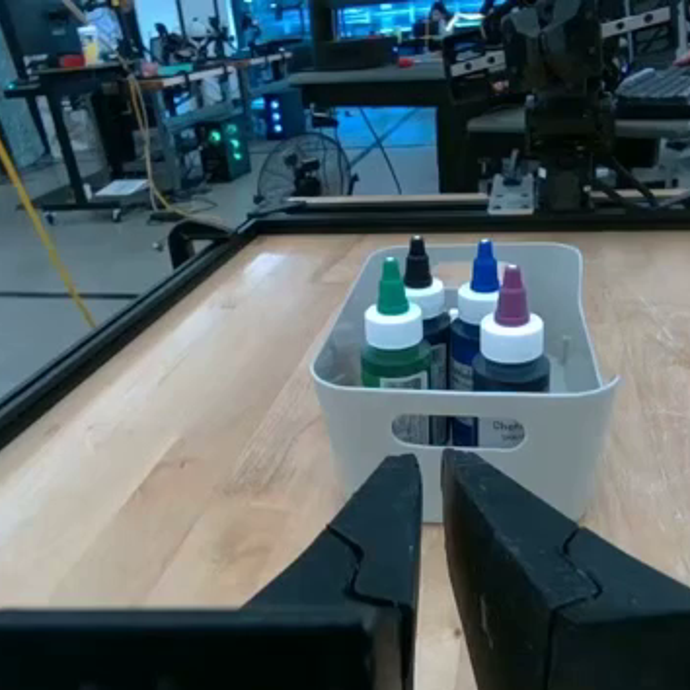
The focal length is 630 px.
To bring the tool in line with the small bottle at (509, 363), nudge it right.
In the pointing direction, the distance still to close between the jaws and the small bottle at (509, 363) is 7 inches.
